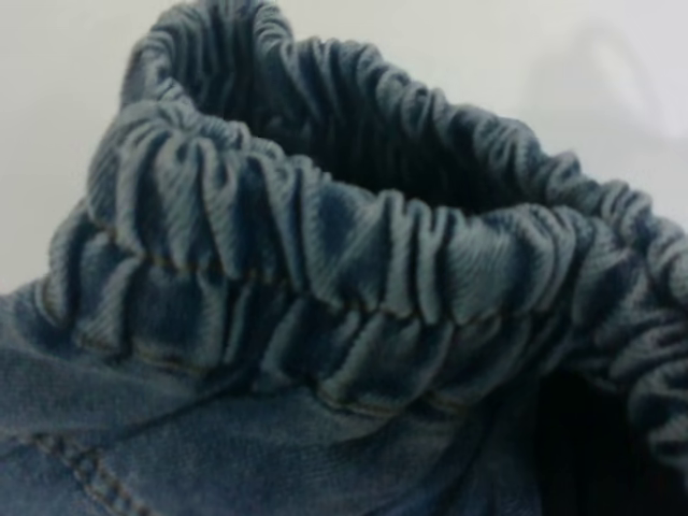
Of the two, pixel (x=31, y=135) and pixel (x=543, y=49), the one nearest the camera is pixel (x=31, y=135).
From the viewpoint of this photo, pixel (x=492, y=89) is 33.2 cm away.
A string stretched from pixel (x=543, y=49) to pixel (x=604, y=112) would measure 4.6 cm.
